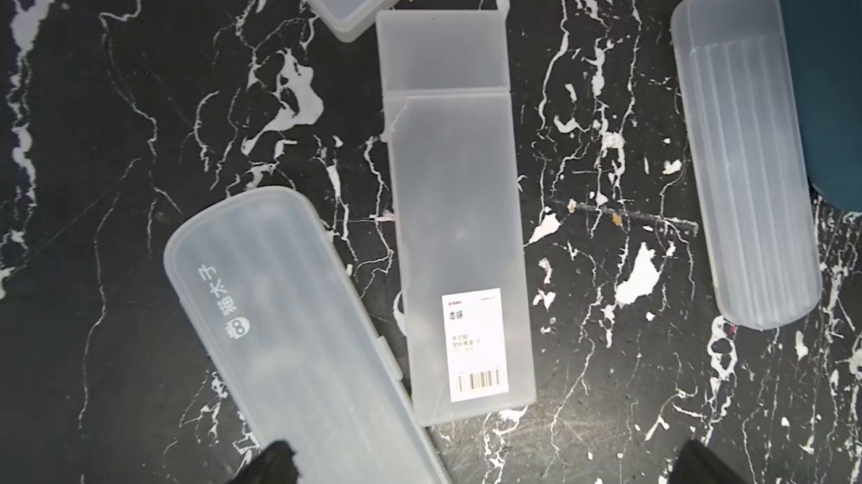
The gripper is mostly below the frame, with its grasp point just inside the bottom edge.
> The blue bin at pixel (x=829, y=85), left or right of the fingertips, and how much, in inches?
8.5in right
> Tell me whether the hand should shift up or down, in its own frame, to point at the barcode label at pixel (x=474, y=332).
Down
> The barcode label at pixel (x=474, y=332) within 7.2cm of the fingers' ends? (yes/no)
No
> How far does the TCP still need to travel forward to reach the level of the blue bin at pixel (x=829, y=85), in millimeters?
209mm
